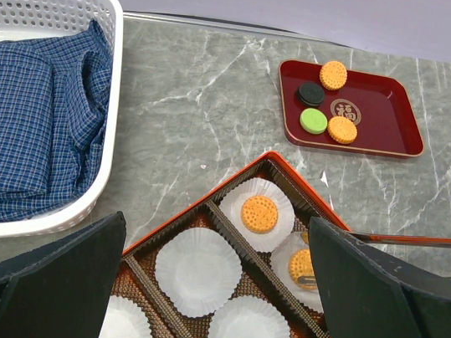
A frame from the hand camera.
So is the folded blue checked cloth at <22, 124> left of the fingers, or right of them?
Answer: left
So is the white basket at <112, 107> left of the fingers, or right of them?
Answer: left
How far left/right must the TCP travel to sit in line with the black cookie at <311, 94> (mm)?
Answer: 135 millimetres right
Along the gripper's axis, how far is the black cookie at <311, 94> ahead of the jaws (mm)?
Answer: roughly 370 millimetres
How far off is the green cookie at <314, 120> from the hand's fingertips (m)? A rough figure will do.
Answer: roughly 0.40 metres
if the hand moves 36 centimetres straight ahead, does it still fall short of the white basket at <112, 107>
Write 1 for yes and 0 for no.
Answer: 0
